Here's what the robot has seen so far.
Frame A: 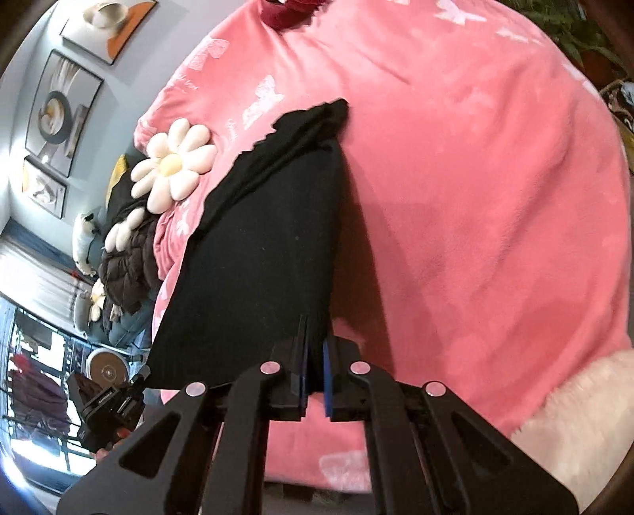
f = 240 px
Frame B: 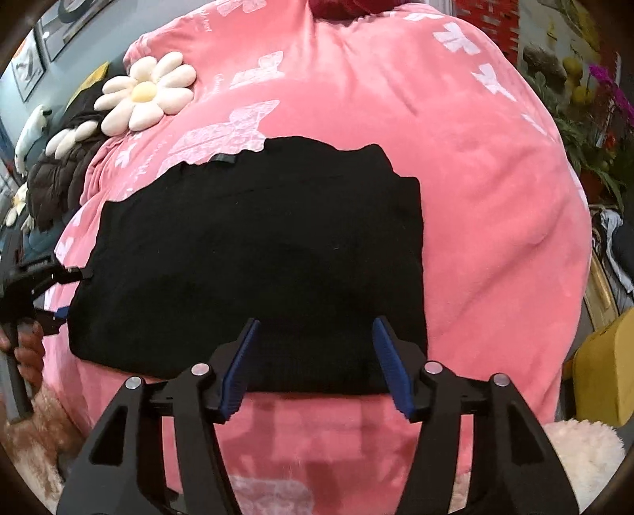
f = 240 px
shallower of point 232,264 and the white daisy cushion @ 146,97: Point 232,264.
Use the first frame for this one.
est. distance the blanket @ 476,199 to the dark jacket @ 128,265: 129.5 cm.
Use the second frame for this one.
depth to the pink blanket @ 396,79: 40.6 cm.
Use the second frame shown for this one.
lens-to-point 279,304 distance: 17.8 cm.
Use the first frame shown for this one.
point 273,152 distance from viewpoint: 40.3 cm.
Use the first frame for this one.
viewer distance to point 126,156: 114.8 cm.
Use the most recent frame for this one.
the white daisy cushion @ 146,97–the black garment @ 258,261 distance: 110.9 cm.
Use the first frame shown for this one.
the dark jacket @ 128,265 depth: 92.2 cm.
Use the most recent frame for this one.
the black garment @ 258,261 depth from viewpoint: 19.8 cm.
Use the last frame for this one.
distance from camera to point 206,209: 23.9 cm.
